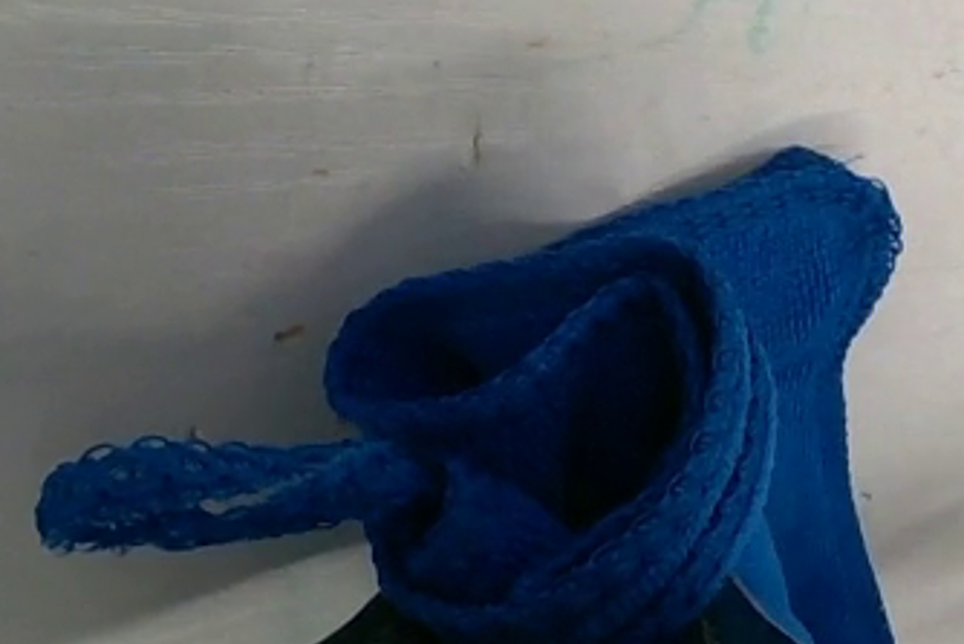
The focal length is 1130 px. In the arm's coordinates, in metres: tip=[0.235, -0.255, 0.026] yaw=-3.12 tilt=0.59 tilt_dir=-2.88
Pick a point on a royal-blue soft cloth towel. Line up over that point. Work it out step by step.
Royal-blue soft cloth towel: pixel (601, 423)
Spot straight below the gripper: (511, 459)
Offset right in the image ≈ 0.002 m
Offset up in the image ≈ 0.025 m
Image right, in the arm's axes = (cos(yaw), sin(yaw)) = (cos(-3.12), sin(-3.12)) = (-1.000, -0.022)
Image up, in the arm's axes = (-sin(yaw), cos(yaw)) = (0.022, -1.000)
Move = offset right × image right + offset up × image up = 0.002 × (-1.000, -0.022) + 0.025 × (0.022, -1.000) = (-0.001, -0.025) m
New position = tip + move = (0.235, -0.255) + (-0.001, -0.025) = (0.234, -0.280) m
Distance to move = √((-0.001)² + (-0.025)²) = 0.025 m
Lined up to begin with (within 0.02 m)? 0.025 ≥ 0.02, so no
